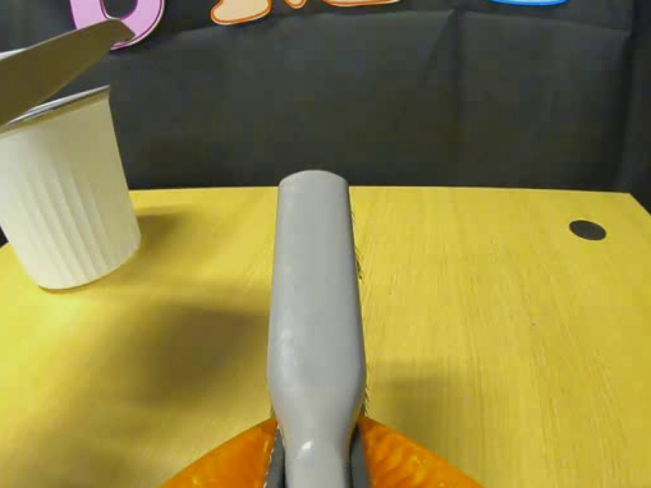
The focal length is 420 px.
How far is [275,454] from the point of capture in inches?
3.81

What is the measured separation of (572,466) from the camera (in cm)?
20.9

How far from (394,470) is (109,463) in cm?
26.0

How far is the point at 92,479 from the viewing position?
216 mm

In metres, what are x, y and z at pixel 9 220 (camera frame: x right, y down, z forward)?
(-0.362, -0.031, 0.368)

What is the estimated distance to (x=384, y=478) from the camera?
0.083 meters

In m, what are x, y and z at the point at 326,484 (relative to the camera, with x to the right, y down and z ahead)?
(0.001, 0.066, 0.083)

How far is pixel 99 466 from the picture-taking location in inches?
8.96

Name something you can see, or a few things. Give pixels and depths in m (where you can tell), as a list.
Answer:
- yellow desktop [519, 349]
- broom [315, 311]: 0.117 m

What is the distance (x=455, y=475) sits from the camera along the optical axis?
8.1 centimetres

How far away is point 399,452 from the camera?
0.095 metres

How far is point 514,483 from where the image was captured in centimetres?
20.8
